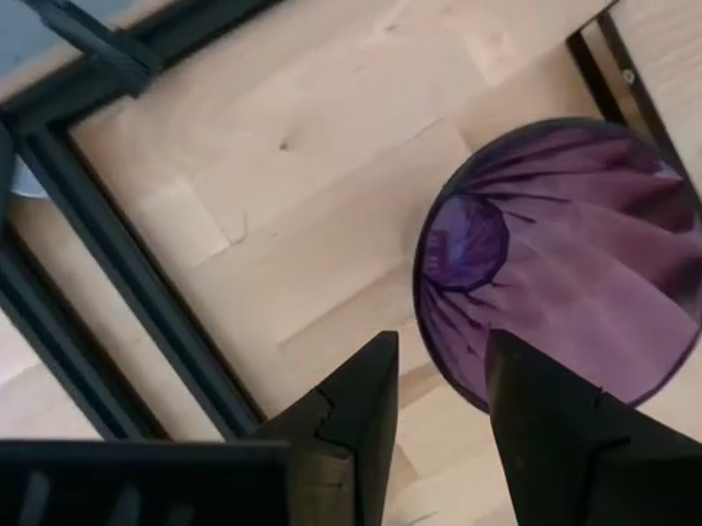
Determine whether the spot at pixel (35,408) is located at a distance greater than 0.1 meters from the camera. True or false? True
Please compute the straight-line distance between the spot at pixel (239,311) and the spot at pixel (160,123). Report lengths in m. 0.116 meters
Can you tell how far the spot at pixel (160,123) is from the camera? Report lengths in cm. 28.0 centimeters
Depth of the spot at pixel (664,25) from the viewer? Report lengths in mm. 226 millimeters
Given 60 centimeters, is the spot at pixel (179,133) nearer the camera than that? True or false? True
